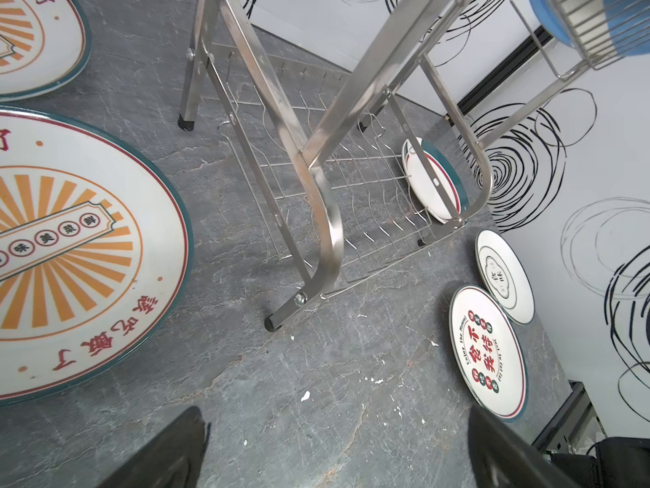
The cream plate at (63, 230): left or right of the hand? Reply in plain English.
Relative to the end effector, the cream plate at (63, 230) falls on the left.
Looking down the gripper's axis, how far ahead of the tips is the cream plate at (63, 230)? Reply in plain English.
The cream plate at (63, 230) lies ahead of the gripper tips, along the gripper axis, by 14.2 cm.
vertical gripper-frame offset to the cream plate at (63, 230)? Reply in plain English.
In the wrist view, the vertical jog that puts the tool tip in line with the cream plate at (63, 230) is 0.8 cm up.
